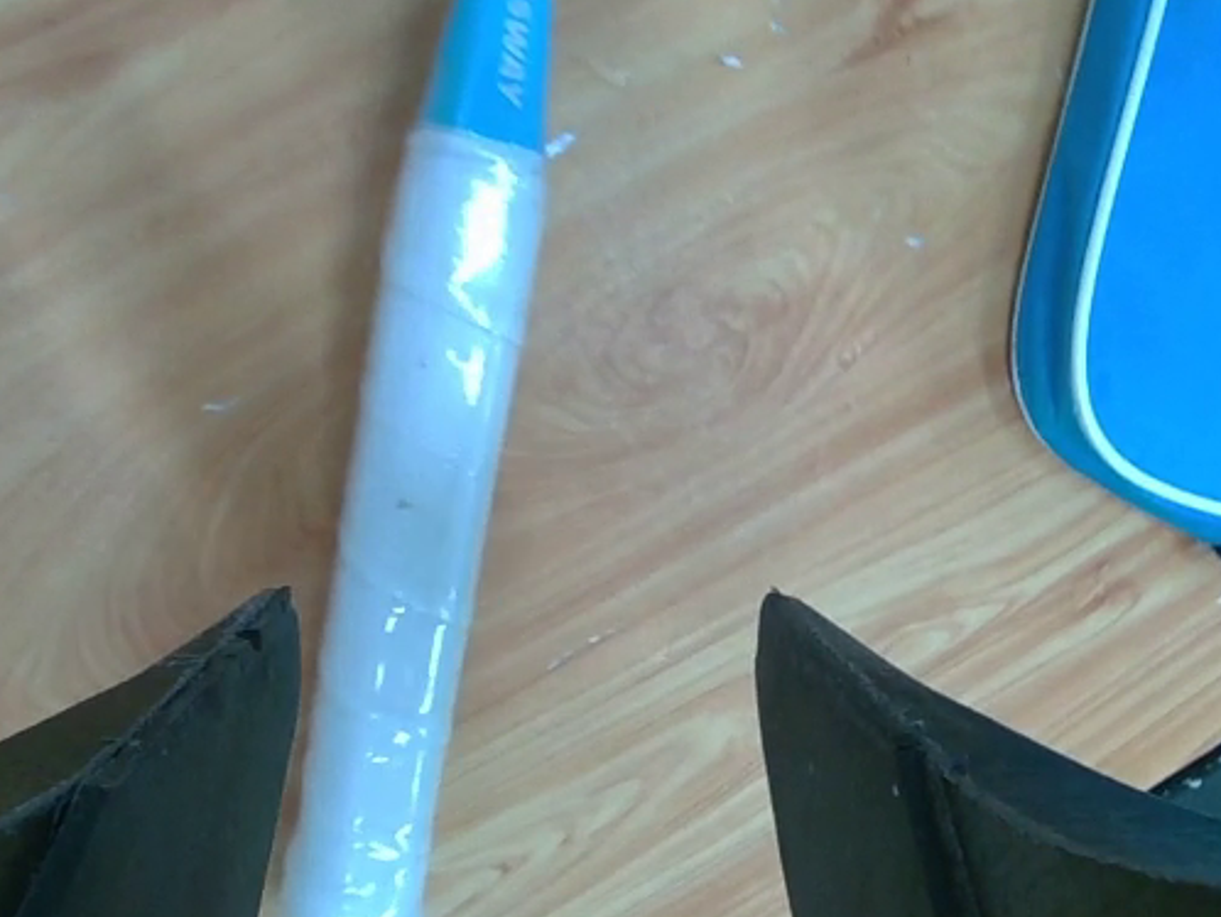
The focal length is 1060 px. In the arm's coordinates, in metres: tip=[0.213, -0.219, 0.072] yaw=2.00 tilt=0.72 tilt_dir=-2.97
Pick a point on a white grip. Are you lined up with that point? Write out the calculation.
White grip: pixel (469, 207)
Going straight down, the gripper lands at: (478, 540)
Offset right in the image ≈ -0.002 m
Offset up in the image ≈ 0.057 m
Image right, in the arm's axes = (cos(yaw), sin(yaw)) = (cos(2.00), sin(2.00)) = (-0.416, 0.909)
Image up, in the arm's axes = (-sin(yaw), cos(yaw)) = (-0.909, -0.416)
Move = offset right · image right + offset up · image up = -0.002 · (-0.416, 0.909) + 0.057 · (-0.909, -0.416) = (-0.051, -0.026) m
Goal = tip + move = (0.213, -0.219) + (-0.051, -0.026) = (0.162, -0.245) m
Distance to move = √((-0.051)² + (-0.026)²) = 0.057 m
Lined up (within 0.02 m)? 0.057 ≥ 0.02, so no
